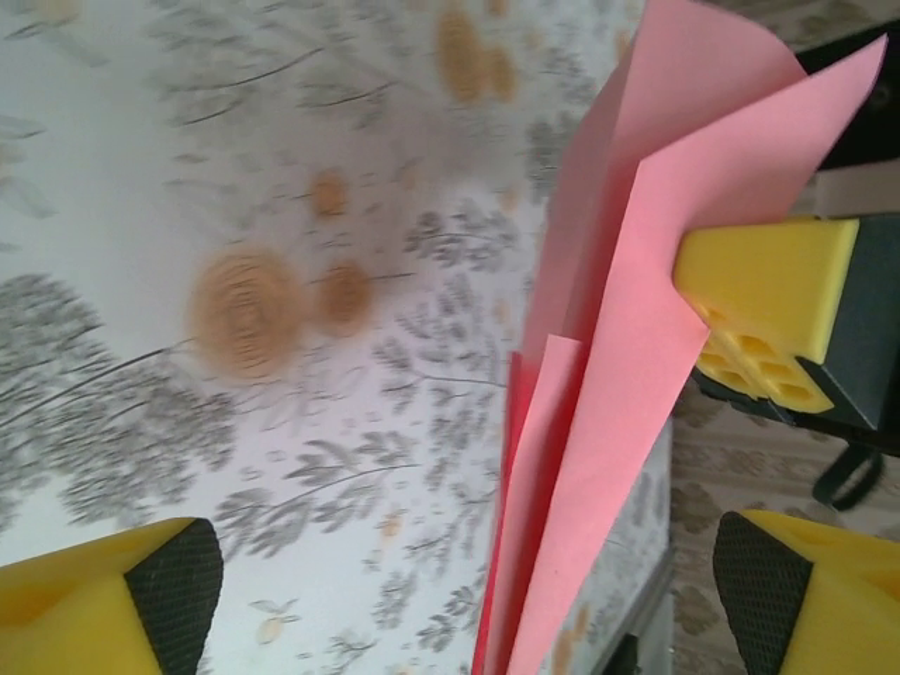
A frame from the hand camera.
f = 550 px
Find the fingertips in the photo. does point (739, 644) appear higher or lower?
lower
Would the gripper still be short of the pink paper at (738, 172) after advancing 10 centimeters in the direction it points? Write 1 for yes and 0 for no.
0
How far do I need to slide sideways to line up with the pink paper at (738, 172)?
7.0 centimeters to the right
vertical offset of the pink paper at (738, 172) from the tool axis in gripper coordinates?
5.0 centimeters up
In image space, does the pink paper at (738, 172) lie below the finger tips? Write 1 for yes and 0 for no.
0
